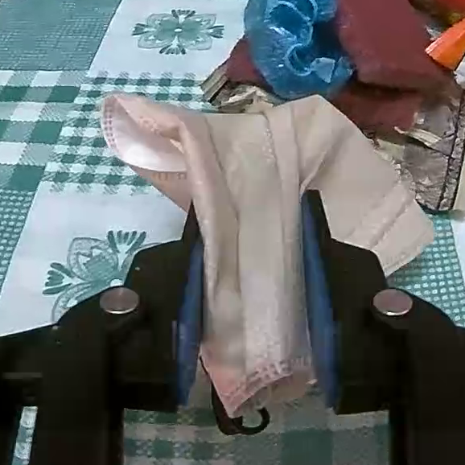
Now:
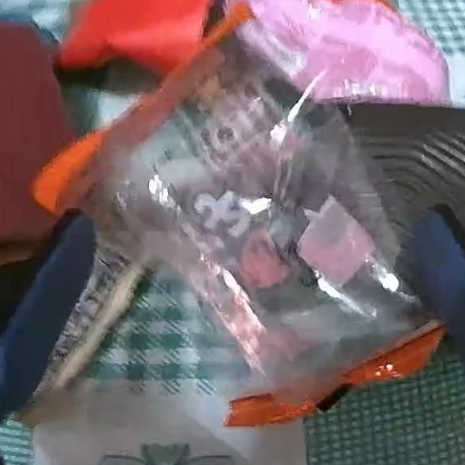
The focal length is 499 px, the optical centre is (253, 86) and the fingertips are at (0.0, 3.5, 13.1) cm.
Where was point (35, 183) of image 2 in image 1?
[429, 51]
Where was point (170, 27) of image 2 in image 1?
out of view
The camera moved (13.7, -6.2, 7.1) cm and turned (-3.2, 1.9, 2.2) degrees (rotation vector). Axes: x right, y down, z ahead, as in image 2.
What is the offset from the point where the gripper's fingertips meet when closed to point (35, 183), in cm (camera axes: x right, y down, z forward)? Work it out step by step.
Match in image 1: (429, 51)
Lens distortion: too large to triangulate
Depth by eye ≈ 14.4 cm
Right of the camera ≈ -6.9 cm
Down from the camera ≈ 3.0 cm
Offset = (right, down, depth) - fingertips = (-6.9, 3.0, 14.4) - (0.0, 3.5, 13.1) = (-6.9, -0.5, 1.3) cm
Between the fingers? no
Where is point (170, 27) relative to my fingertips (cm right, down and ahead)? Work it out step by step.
Match in image 1: out of view, so can't triangulate
Depth by eye ≈ 18.6 cm
Right of the camera = (x - centre x) × depth / focal length = (170 - 253) × 18.6 / 499 = -3.1 cm
Down from the camera = (y - centre y) × depth / focal length = (27 - 86) × 18.6 / 499 = -2.2 cm
Offset = (right, down, depth) - fingertips = (-3.1, -2.2, 18.6) - (0.0, 3.5, 13.1) = (-3.1, -5.7, 5.5) cm
Between the fingers? no
